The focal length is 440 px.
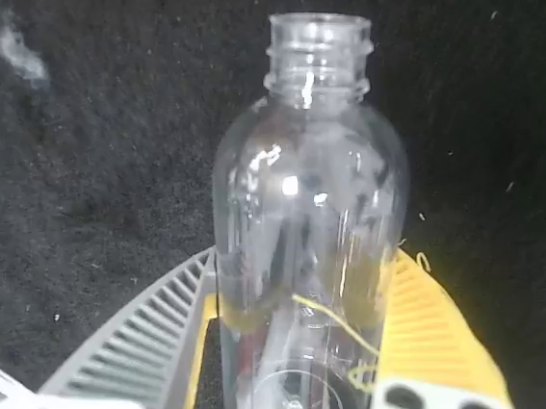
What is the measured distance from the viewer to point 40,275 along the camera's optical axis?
0.15m

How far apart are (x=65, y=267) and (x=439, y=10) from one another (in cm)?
14.1

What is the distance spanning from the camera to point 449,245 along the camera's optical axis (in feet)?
0.49

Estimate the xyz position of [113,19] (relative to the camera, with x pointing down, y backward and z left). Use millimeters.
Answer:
(-50, -118, 43)

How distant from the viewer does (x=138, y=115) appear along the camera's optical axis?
129mm

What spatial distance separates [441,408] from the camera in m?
0.07

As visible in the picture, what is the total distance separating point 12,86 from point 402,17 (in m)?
0.11

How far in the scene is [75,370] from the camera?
0.08m

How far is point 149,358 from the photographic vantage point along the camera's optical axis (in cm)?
8.8

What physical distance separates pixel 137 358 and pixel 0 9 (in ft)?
0.32

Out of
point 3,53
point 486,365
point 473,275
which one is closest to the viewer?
point 486,365

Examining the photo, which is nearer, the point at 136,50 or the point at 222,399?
the point at 136,50

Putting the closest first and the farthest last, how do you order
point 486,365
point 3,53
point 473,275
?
1. point 486,365
2. point 3,53
3. point 473,275

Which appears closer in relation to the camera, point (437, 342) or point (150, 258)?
point (437, 342)

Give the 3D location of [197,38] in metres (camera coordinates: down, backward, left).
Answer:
(-0.046, -0.120, 0.021)

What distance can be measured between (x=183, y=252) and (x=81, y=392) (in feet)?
0.24

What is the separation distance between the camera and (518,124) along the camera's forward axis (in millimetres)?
131

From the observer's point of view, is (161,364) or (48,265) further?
(48,265)

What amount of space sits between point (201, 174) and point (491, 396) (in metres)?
0.10

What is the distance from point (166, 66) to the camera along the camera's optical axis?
0.12 metres

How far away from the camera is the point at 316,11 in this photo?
0.12 meters

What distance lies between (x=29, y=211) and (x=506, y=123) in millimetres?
150

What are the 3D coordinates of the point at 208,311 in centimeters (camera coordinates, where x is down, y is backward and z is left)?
(2.6, -10.8, 1.6)
